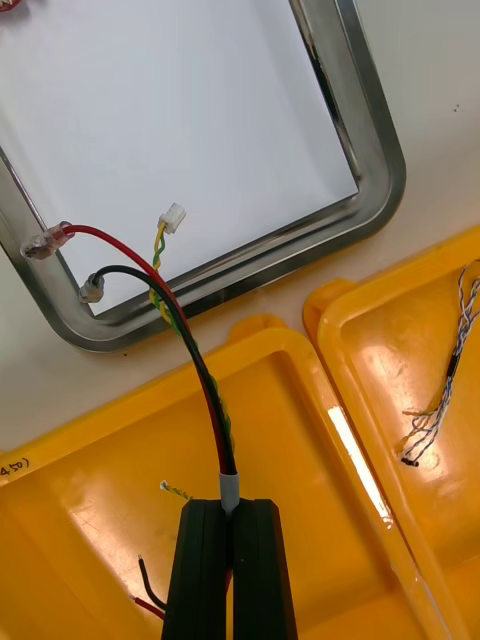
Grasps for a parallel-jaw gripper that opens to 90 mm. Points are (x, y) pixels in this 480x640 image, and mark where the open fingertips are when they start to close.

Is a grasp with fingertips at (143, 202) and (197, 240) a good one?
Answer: Yes

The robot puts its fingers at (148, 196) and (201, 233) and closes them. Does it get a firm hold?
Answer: Yes

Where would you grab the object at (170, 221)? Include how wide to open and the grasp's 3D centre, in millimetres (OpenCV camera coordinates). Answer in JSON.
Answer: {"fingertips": [[151, 203], [193, 234]], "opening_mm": 34, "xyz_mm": [-40, -69, 272]}

